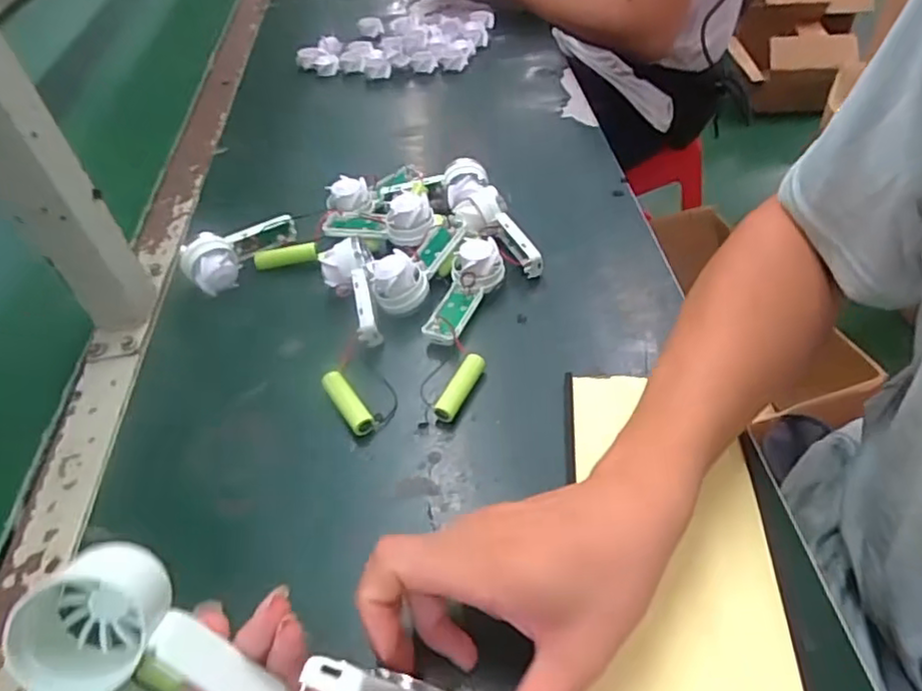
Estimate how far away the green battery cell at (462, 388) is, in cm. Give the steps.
Endpoints: (480, 355), (438, 422)
Physical span ≈ 5.2 cm
Span in pixels = sqrt((480 - 438)^2 + (422 - 355)^2) = 79 px
Focal length ≈ 640 px
Distance from the camera = focal length * physical span / span in pixels = 640 * 5.2 / 79 = 42.1 cm
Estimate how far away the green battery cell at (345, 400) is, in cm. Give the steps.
Endpoints: (326, 372), (368, 435)
Physical span ≈ 4.9 cm
Span in pixels = sqrt((368 - 326)^2 + (435 - 372)^2) = 76 px
Distance from the camera = focal length * physical span / span in pixels = 640 * 4.9 / 76 = 41.3 cm
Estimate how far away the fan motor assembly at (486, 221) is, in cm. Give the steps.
Endpoints: (453, 162), (532, 279)
Physical span ≈ 11.6 cm
Span in pixels = sqrt((532 - 453)^2 + (279 - 162)^2) = 141 px
Distance from the camera = focal length * physical span / span in pixels = 640 * 11.6 / 141 = 52.7 cm
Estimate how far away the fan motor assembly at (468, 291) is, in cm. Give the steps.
Endpoints: (491, 237), (442, 345)
Physical span ≈ 8.7 cm
Span in pixels = sqrt((491 - 442)^2 + (345 - 237)^2) = 119 px
Distance from the camera = focal length * physical span / span in pixels = 640 * 8.7 / 119 = 46.8 cm
